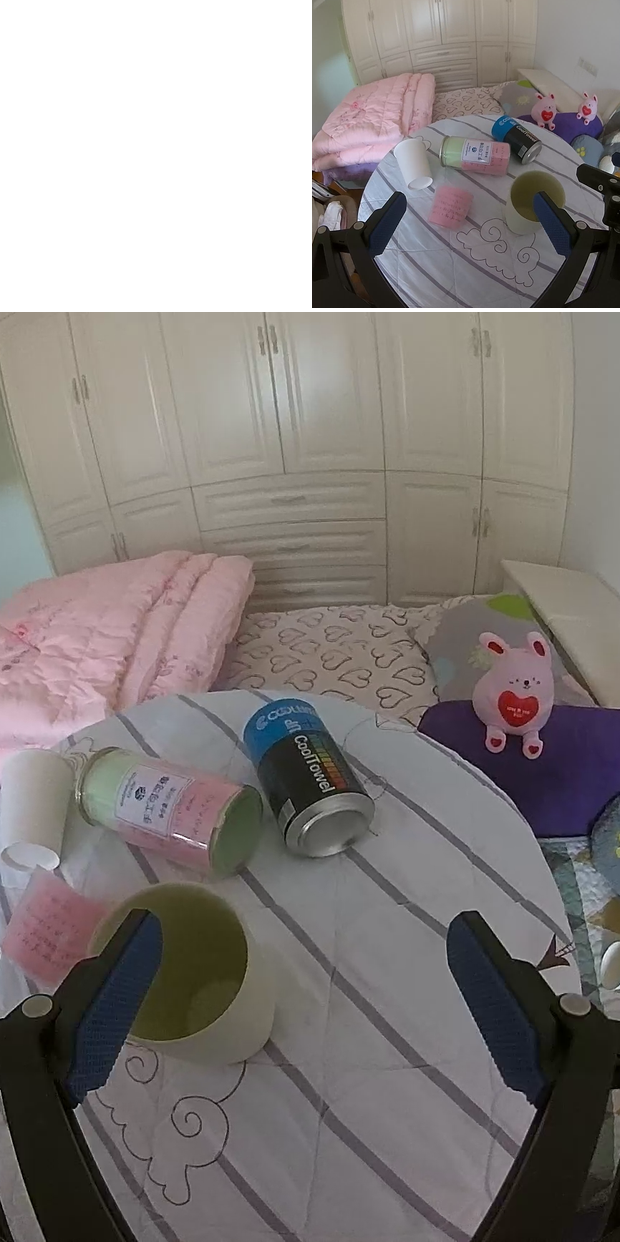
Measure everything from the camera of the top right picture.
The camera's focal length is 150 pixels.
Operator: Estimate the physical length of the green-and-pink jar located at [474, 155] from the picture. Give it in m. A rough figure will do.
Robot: about 0.13 metres
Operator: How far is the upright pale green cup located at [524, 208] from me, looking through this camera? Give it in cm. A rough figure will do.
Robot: about 24 centimetres
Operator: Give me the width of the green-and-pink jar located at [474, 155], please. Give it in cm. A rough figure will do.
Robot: about 6 centimetres
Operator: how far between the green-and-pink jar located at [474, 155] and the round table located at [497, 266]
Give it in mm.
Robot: about 198 millimetres
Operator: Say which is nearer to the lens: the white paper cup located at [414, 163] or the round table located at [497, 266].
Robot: the round table
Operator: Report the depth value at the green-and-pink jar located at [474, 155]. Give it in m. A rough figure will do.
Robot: about 0.28 metres
